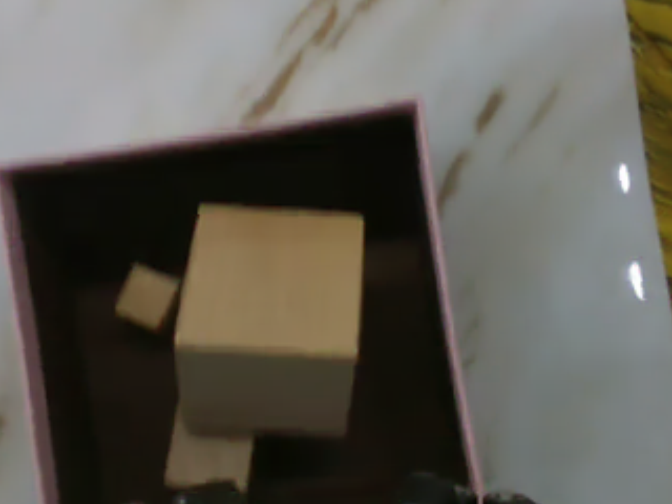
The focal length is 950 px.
<question>If the aim is to nudge the much smaller wooden block at pixel (148,295) so it ends up further from the large pale wooden cube at pixel (269,318), should the gripper contact the much smaller wooden block at pixel (148,295) on its left or right side from the camera's perspective?</question>
<answer>Right.</answer>
<question>Suppose the large pale wooden cube at pixel (269,318) gets packed so it sits right over the much smaller wooden block at pixel (148,295). In the photo, does the large pale wooden cube at pixel (269,318) move right or left?</question>
<answer>Left.</answer>
